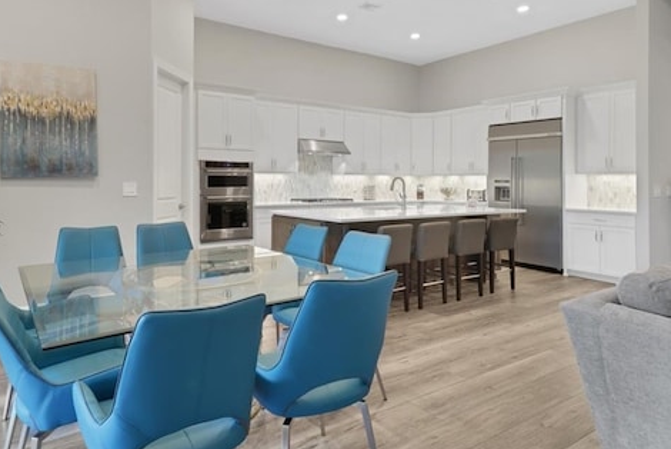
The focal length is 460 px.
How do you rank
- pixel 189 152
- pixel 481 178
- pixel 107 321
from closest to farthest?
pixel 107 321, pixel 189 152, pixel 481 178

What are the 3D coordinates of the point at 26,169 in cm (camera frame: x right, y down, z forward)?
(-264, -47, 367)

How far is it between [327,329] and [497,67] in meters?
7.18

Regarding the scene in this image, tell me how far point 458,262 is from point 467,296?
0.43m

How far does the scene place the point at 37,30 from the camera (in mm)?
3687

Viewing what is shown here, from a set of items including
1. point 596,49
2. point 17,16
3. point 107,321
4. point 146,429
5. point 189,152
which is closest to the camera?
point 146,429

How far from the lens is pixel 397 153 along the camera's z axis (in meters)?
8.31

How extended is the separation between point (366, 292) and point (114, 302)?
1135mm

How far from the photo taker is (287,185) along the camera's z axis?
7.28 m

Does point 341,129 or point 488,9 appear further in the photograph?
point 341,129

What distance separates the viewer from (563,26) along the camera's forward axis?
6.81 metres

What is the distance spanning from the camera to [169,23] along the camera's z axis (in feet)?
15.1

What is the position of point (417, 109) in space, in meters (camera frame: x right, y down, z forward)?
(1.56, -2.23, 8.94)

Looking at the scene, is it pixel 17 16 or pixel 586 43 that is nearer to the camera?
pixel 17 16

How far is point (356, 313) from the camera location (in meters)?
1.69

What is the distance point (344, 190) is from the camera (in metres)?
8.01

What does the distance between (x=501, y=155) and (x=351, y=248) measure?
4901mm

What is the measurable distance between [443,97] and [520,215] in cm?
278

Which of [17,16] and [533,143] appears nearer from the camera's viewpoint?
[17,16]

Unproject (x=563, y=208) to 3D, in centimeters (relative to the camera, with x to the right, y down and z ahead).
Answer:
(305, -23, 650)

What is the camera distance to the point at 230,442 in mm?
1423

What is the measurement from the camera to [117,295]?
6.87ft

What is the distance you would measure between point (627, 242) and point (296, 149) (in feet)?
14.8
